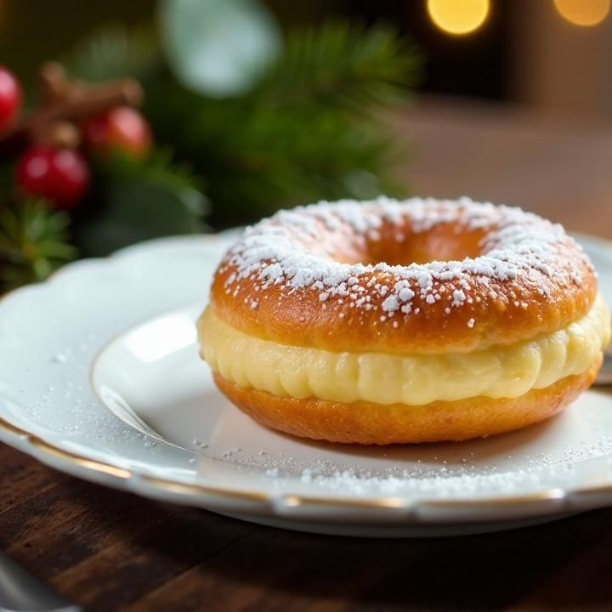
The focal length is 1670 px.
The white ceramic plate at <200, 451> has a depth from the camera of 38.6 centimetres.
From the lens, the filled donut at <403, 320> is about 37.1 centimetres away.
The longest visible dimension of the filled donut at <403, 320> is 9.4 centimetres.
